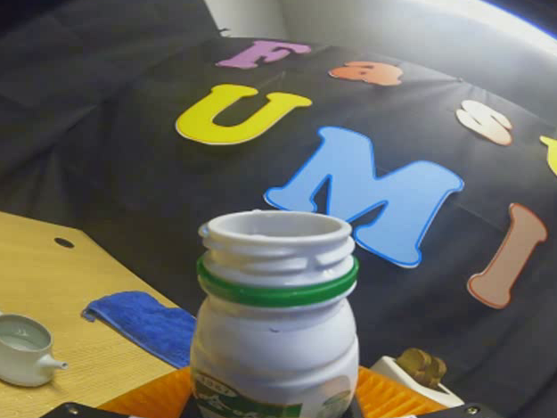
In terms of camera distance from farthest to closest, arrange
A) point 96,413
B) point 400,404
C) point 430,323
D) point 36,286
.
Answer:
1. point 430,323
2. point 36,286
3. point 400,404
4. point 96,413

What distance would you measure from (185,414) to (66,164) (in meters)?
0.749

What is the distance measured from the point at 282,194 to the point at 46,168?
0.645m

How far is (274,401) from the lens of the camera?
0.064 meters

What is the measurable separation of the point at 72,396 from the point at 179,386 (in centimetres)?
18.5

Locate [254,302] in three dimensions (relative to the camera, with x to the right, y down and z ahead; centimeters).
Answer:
(-0.6, 2.8, 6.7)

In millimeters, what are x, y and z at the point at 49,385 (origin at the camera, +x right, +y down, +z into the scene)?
(-219, 167, 121)

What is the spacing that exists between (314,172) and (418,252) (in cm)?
29.1

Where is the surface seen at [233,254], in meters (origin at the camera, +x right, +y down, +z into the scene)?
(-0.012, 0.013, 0.070)

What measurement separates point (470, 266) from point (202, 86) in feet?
2.745

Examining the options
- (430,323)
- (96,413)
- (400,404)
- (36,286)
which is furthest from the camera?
(430,323)

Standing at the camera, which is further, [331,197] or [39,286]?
[331,197]

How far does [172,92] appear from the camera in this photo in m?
0.631

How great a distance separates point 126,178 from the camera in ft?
2.000

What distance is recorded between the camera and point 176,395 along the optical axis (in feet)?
0.259

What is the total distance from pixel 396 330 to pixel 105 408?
540mm

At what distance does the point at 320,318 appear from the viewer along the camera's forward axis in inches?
2.84

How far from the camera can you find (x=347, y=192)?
55.7 cm

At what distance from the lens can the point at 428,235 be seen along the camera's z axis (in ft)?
1.677

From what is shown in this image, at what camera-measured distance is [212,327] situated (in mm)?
74

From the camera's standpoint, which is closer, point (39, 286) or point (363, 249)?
point (39, 286)

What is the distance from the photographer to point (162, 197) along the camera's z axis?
619 millimetres
